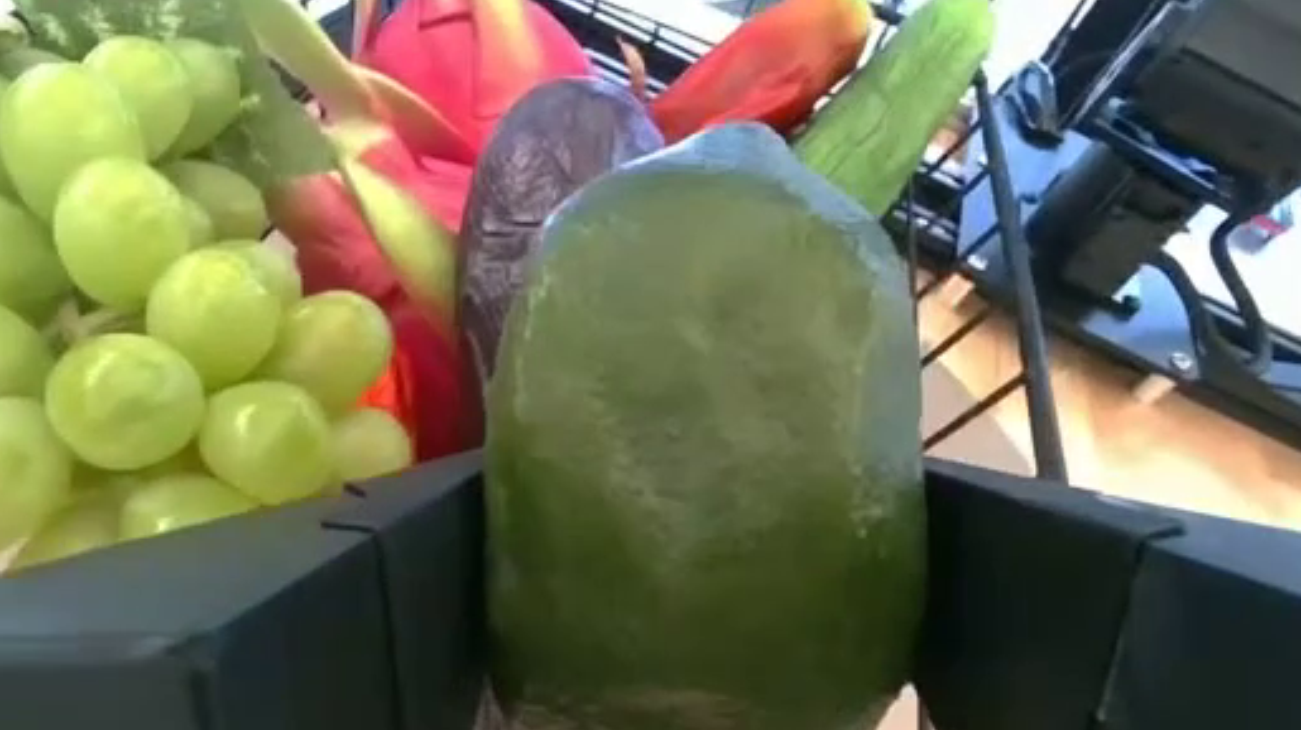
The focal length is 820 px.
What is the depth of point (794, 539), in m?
0.079
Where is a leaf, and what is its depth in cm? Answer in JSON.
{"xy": [162, 1], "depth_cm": 14.4}
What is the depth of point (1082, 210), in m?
0.374
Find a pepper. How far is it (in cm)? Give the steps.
Position in the image: (764, 79)
Opposite edges: (733, 31), (805, 119)
Size in pixels = √((805 − 733)² + (119 − 31)²) = 114 px
True size ≈ 3.6 cm
Distance = focal length × true size / size in pixels = 820 × 3.6 / 114 = 25.9 cm
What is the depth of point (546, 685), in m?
0.085
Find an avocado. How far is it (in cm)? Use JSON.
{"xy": [708, 455], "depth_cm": 7.9}
